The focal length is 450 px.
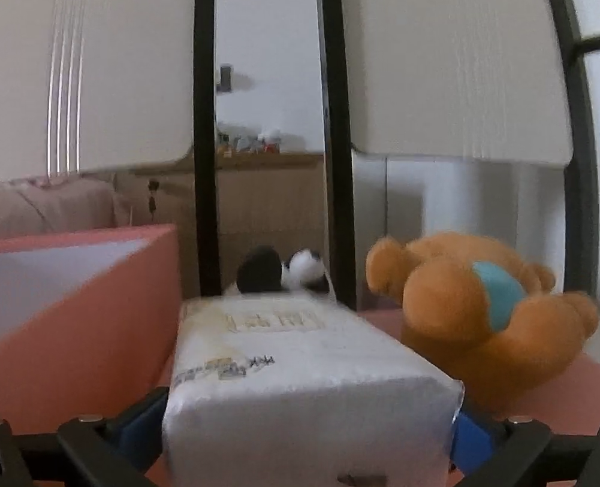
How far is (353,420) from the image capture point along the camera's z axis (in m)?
0.110

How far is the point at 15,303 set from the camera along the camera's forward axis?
0.401 metres

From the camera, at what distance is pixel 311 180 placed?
3.041 feet

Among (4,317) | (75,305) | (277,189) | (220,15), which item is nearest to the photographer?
(75,305)

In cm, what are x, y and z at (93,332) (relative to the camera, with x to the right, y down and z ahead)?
(-8.7, 3.6, 17.3)

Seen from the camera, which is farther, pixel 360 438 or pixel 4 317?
pixel 4 317

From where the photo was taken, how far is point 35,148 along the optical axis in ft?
1.385

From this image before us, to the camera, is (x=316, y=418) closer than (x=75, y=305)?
Yes

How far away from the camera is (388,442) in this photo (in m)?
0.110

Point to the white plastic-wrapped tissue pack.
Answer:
(302, 381)

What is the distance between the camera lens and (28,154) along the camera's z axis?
1.382ft

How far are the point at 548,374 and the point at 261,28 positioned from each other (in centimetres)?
131.2

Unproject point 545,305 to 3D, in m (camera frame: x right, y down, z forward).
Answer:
(0.115, 0.027, 0.187)

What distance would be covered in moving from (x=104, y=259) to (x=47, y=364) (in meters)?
0.301

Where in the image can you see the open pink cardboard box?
(8, 328)

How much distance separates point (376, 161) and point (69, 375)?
52.06 inches

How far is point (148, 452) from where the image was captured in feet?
0.362

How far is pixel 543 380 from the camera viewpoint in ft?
0.613

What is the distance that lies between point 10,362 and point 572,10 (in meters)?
0.693
